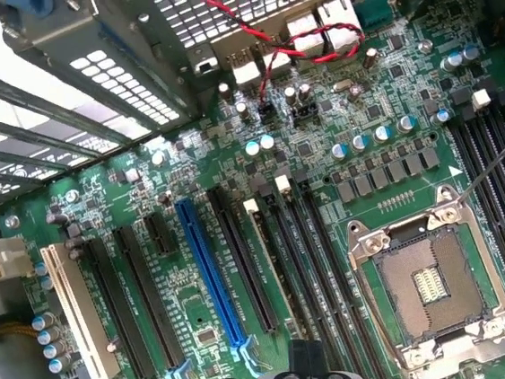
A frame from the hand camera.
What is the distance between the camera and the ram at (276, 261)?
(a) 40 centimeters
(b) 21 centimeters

(b) 21 centimeters

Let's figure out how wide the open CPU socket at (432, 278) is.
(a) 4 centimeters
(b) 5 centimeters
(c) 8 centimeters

(c) 8 centimeters

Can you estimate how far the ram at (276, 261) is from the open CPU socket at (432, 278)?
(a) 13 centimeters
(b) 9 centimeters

(b) 9 centimeters

